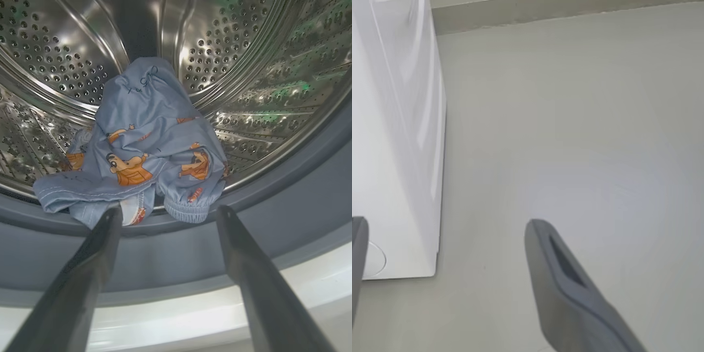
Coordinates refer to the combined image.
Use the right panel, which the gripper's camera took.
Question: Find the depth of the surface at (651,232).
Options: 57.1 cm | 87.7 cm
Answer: 57.1 cm

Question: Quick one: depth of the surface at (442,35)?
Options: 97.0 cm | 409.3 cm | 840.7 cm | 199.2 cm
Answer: 97.0 cm

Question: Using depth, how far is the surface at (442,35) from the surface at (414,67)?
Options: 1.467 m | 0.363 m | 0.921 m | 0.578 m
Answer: 0.578 m

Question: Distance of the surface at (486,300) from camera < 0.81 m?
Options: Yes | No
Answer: Yes

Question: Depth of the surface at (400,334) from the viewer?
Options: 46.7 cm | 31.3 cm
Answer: 46.7 cm

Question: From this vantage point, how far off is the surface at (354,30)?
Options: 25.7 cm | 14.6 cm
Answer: 25.7 cm

